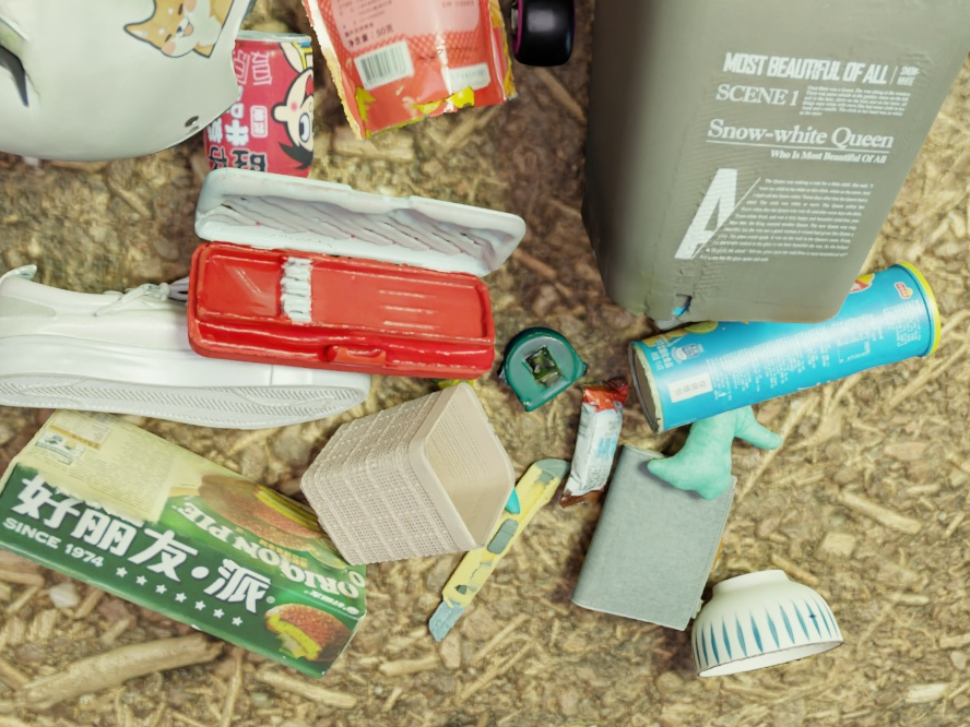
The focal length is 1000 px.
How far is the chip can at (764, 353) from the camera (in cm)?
72.3
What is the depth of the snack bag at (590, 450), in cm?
75.2
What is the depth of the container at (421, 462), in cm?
69.2
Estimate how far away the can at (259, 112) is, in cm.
61.9
